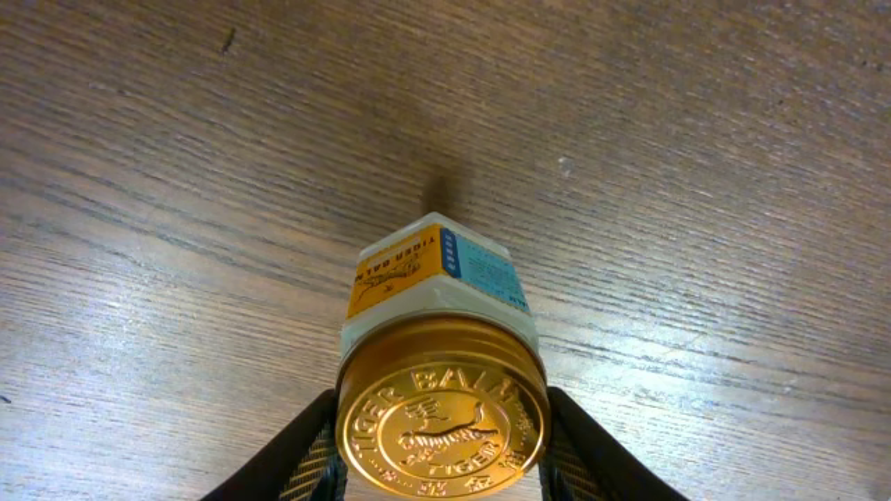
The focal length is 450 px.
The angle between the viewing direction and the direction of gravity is 25°.
